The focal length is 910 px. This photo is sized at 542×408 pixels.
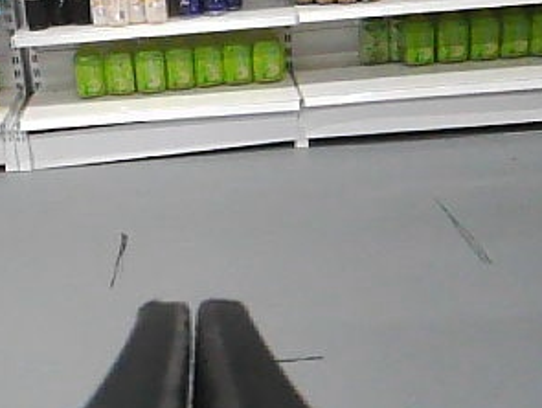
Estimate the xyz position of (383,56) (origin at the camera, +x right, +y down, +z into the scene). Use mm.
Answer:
(377, -502, 3105)

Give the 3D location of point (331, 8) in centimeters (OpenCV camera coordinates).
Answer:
(18.6, -60.5, 280.6)

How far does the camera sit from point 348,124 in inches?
112.63

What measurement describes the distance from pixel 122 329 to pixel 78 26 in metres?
1.253

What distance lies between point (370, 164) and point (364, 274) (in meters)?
0.676

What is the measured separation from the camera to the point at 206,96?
2.911 meters

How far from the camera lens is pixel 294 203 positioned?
249.3cm

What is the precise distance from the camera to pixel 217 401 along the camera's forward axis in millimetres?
92

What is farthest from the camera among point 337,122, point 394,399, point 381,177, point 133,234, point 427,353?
point 337,122

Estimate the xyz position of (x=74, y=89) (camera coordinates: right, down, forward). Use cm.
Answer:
(-68.1, -39.5, 308.4)

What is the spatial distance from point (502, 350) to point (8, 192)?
4.957 ft

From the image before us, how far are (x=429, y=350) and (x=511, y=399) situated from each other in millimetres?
196

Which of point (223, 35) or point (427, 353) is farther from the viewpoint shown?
point (223, 35)

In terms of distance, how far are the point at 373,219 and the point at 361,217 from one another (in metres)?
0.034

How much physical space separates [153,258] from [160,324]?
6.998 ft

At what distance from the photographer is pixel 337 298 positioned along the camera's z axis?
2.015m

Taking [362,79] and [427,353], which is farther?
[362,79]

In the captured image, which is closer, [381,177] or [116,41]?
[381,177]

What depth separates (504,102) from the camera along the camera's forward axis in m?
2.890

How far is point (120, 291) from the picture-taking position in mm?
2074

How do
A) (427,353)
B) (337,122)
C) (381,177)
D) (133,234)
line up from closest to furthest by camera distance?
1. (427,353)
2. (133,234)
3. (381,177)
4. (337,122)

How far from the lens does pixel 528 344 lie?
5.999 ft

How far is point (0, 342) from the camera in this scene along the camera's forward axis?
1895mm
